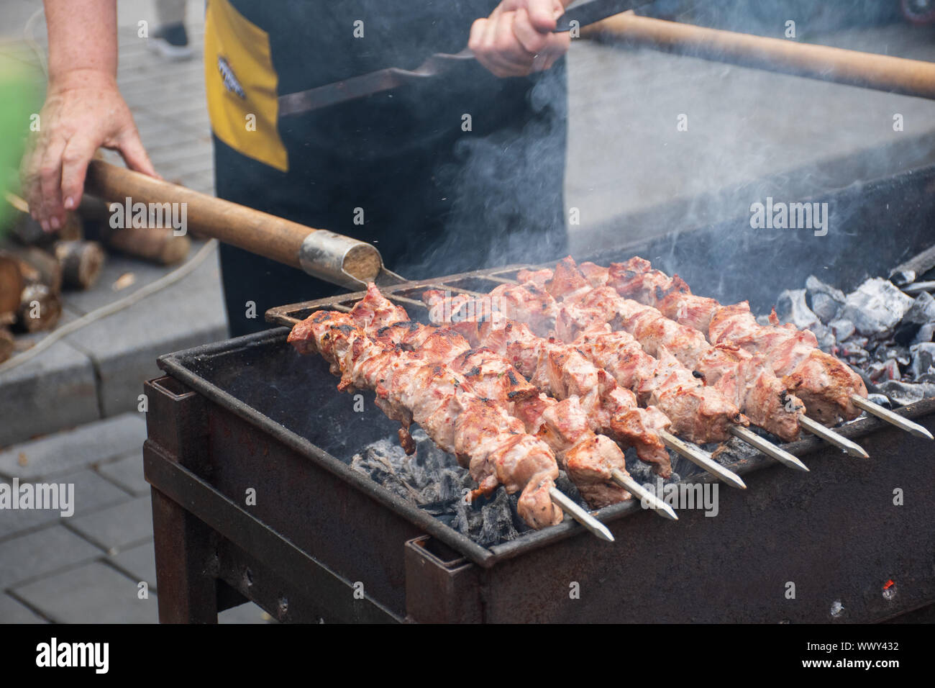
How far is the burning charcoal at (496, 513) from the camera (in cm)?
215.2
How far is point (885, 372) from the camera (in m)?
2.891
